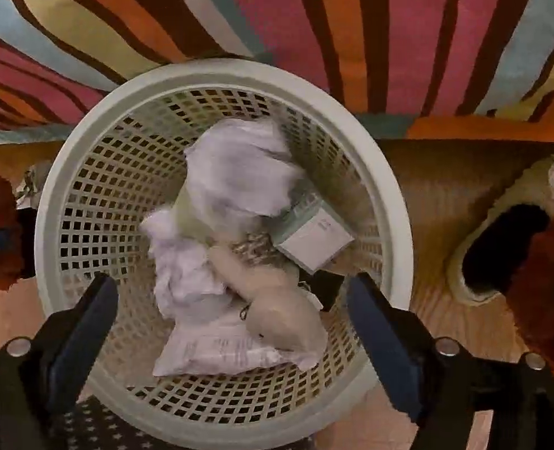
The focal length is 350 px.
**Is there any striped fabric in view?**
Yes, there is multicolored striped fabric in view.

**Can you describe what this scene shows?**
A round, pale plastic basket with holes in its sides sits on a wooden-looking floor, holding crumpled whitish items, a small box and other odds and ends. Dark gripper fingers reach in from the lower left and lower right. A fabric with colorful stripes runs along the top.

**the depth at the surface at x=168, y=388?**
0.233 m.

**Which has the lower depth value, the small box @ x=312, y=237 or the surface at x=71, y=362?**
The surface at x=71, y=362.

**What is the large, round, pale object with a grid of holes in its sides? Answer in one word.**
Basket

